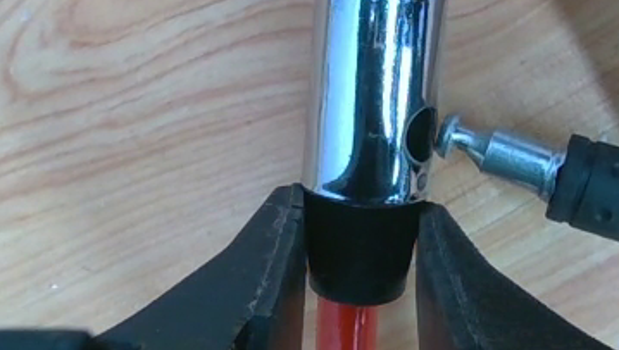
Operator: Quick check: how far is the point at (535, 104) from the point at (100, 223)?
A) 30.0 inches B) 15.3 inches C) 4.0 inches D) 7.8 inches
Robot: C
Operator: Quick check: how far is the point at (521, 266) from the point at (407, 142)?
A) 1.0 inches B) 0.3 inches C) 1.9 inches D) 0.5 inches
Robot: C
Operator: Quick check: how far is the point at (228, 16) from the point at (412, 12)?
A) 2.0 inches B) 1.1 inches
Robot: A
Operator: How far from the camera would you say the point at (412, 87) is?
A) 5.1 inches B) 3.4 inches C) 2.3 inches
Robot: A
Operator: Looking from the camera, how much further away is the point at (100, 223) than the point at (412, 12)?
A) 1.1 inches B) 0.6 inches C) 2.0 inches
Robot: C
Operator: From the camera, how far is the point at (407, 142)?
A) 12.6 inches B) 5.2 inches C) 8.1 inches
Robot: B
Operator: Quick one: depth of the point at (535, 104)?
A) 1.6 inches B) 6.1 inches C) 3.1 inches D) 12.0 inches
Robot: B
